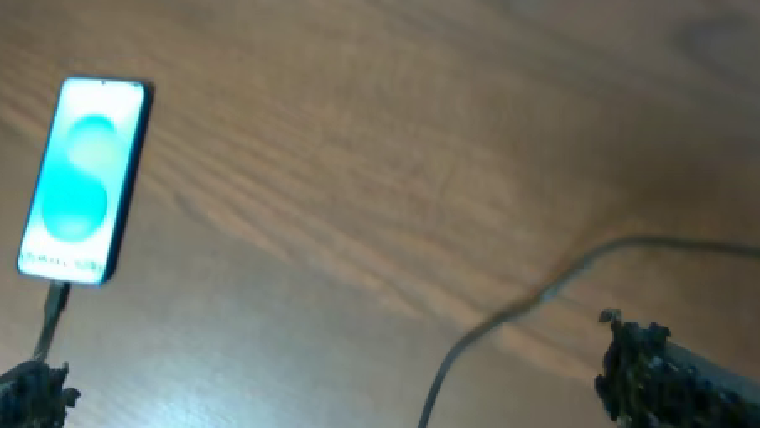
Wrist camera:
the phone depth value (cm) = 40.6
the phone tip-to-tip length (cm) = 15.8
